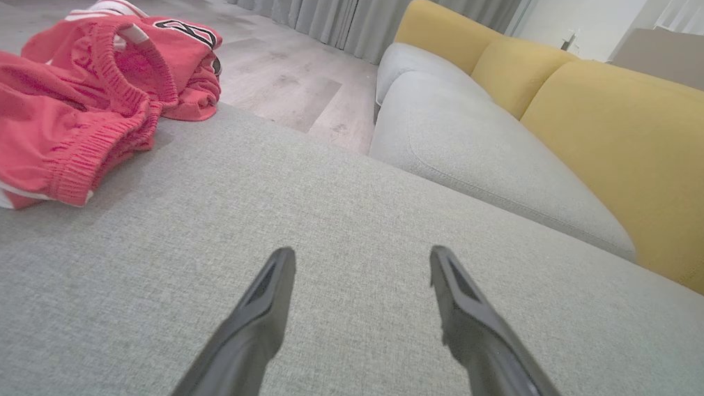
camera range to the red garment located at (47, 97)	220 mm
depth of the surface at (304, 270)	220 mm
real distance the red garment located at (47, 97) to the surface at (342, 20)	3622 mm
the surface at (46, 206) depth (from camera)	199 mm
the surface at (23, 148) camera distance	183 mm
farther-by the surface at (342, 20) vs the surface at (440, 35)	778 mm
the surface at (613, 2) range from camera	1773 mm
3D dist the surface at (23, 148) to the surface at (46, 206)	36 mm
